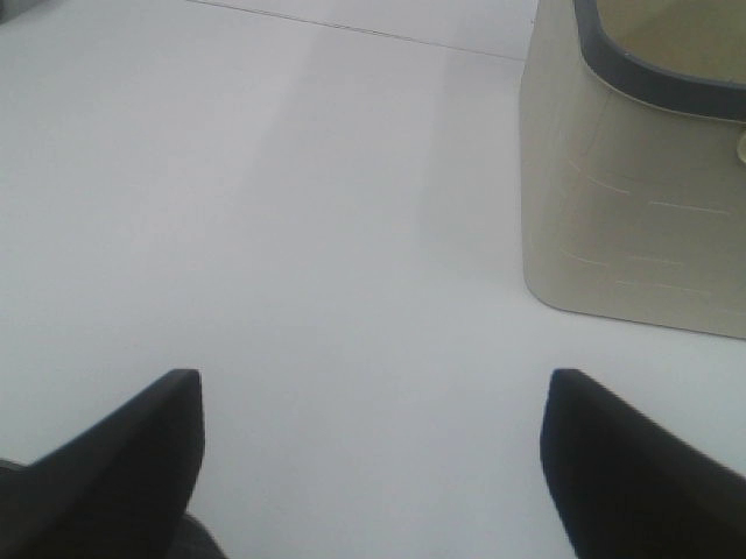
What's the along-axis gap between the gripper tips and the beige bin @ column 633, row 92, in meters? I'd say 0.21 meters.
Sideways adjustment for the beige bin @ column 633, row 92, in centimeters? That's 14 centimeters right.
